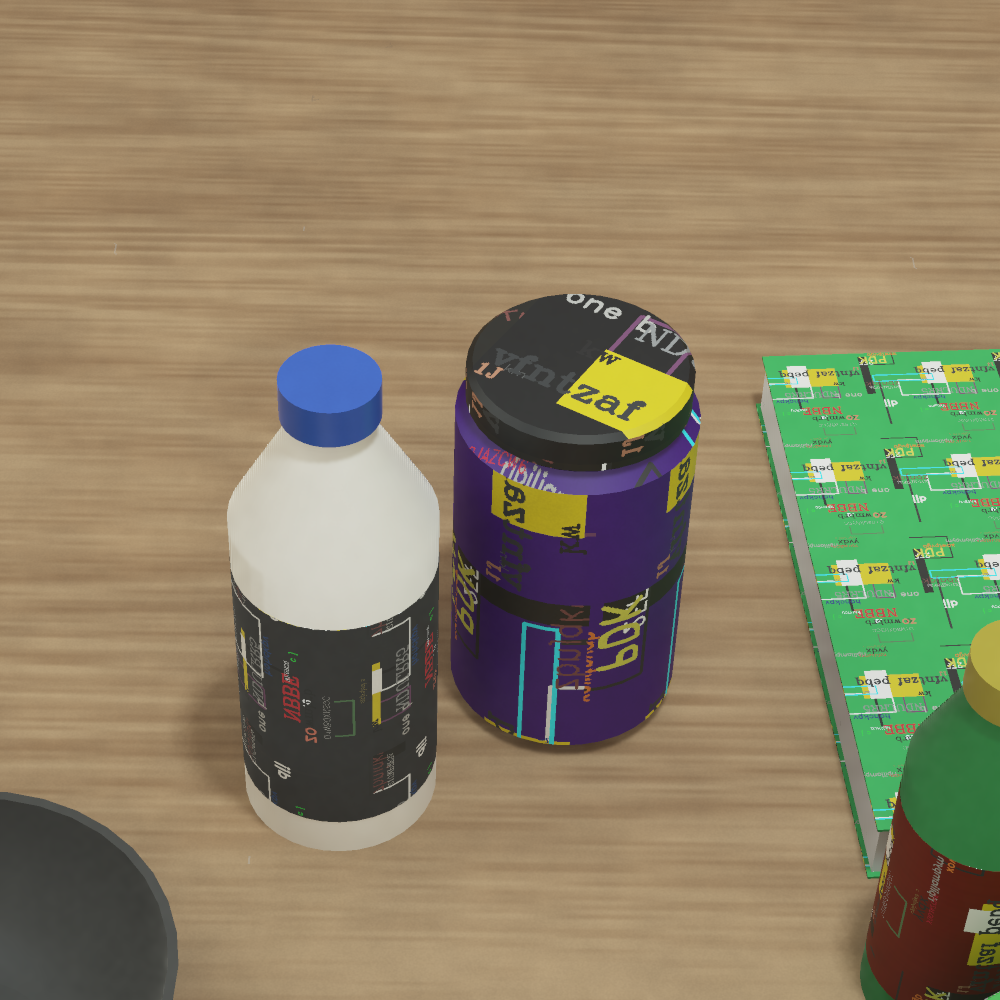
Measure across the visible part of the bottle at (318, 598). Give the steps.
Actual span ≈ 6.2 cm
Edges: (232, 598), (438, 598)
Span in the image = 438 - 232 = 206 px
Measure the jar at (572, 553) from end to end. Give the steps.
Actual span ≈ 15.4 cm
Edges: (567, 744), (581, 294)
Span in the image = √((581 - 567)² + (744 - 294)²) = 450 px
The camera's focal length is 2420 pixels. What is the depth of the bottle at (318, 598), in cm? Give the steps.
Distance from the camera = focal length · actual span / span in the image = 2420 · 6.2 / 206 = 72.8 cm
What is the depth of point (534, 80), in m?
1.11
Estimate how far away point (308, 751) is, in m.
0.76
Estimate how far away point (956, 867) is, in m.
0.68
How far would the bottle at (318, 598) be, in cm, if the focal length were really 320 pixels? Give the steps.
Distance from the camera = focal length · actual span / span in the image = 320 · 6.2 / 206 = 9.6 cm
